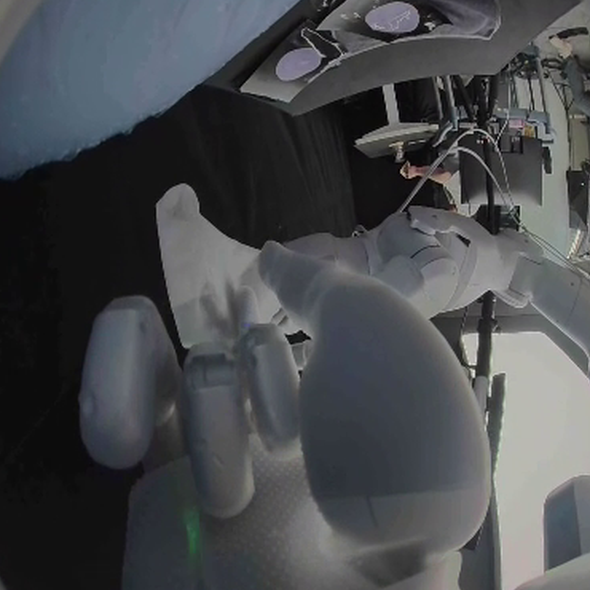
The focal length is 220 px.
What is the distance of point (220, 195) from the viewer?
734 millimetres

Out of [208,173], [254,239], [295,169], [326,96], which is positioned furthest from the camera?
[295,169]

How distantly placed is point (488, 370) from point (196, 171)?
1011 millimetres

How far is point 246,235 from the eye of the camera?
86.5cm

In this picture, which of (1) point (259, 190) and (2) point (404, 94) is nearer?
(1) point (259, 190)

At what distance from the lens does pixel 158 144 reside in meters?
0.50

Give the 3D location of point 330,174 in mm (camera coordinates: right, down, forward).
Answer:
(325, -914, 1897)

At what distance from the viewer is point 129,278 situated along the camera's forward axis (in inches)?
17.47

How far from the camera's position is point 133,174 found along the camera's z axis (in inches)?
17.45

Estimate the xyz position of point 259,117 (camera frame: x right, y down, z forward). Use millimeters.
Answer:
(-187, -721, 951)

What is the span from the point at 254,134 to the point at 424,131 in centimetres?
103.1

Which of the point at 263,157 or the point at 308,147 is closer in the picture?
the point at 263,157

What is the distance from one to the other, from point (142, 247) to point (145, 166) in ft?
0.60

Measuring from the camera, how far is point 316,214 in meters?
1.58

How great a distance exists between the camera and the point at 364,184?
2448mm

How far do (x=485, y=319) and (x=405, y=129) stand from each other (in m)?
1.09

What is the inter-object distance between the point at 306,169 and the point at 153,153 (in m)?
1.13

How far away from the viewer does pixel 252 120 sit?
35.73 inches

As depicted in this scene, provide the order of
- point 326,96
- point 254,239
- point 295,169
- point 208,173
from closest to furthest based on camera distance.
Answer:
point 326,96 → point 208,173 → point 254,239 → point 295,169

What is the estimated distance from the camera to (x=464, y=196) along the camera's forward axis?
98.3 cm

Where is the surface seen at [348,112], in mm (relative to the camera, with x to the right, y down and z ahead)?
(618, -1808, 2249)

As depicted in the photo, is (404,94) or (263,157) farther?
(404,94)

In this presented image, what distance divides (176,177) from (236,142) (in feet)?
1.16
